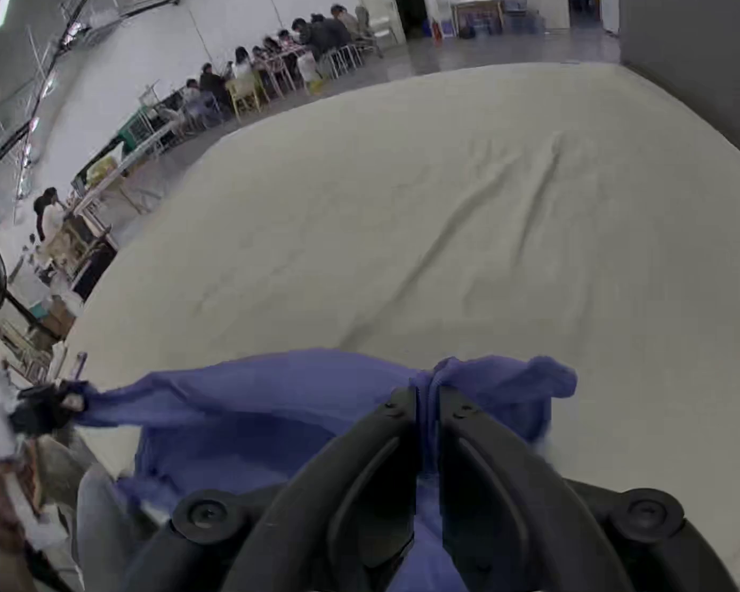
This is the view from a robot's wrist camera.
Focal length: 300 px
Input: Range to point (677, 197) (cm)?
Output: 28.0 cm
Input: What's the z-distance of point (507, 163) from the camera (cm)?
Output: 45.6 cm
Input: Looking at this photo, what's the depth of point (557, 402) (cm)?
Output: 23.1 cm
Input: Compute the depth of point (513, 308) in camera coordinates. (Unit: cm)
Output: 30.2 cm
